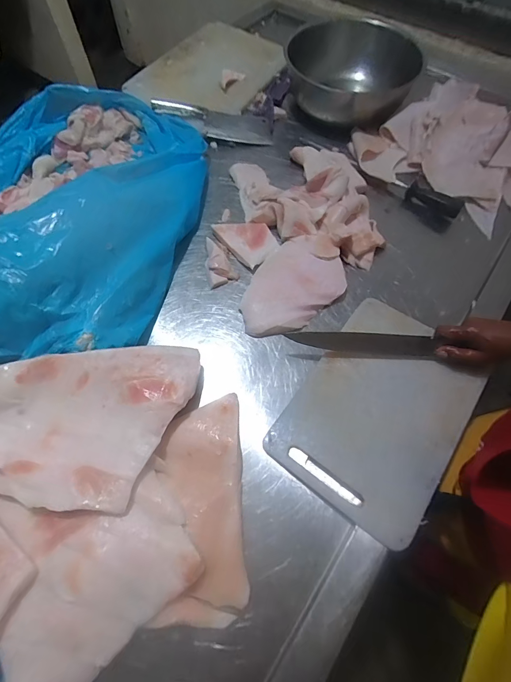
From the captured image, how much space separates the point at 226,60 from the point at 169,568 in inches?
46.79

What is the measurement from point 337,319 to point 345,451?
24.0 centimetres

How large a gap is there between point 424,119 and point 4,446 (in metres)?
1.01

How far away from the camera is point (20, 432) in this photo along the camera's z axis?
468 millimetres

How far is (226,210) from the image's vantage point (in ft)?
2.40

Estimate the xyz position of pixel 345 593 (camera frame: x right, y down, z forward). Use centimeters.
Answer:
(11.5, 32.2, 43.3)

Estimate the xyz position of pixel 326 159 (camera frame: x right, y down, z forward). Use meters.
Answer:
(0.156, -0.398, 0.745)

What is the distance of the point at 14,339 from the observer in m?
0.50

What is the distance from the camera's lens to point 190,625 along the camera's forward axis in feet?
1.37

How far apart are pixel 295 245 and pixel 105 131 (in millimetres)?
554

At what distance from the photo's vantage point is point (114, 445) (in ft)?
1.55

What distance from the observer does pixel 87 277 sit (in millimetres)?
527

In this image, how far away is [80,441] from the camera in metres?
0.47

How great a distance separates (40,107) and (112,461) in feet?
2.68

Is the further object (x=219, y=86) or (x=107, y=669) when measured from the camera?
(x=219, y=86)

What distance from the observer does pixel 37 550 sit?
0.41 metres

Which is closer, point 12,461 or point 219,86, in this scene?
point 12,461

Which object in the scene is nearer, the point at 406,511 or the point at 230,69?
the point at 406,511

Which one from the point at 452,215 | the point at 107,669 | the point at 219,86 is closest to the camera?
the point at 107,669

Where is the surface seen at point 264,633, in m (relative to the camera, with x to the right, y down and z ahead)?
(0.011, 0.368, 0.427)

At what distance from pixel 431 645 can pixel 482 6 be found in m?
2.18

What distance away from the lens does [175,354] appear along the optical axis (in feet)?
1.75

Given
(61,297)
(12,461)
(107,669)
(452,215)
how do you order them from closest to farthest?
1. (107,669)
2. (12,461)
3. (61,297)
4. (452,215)
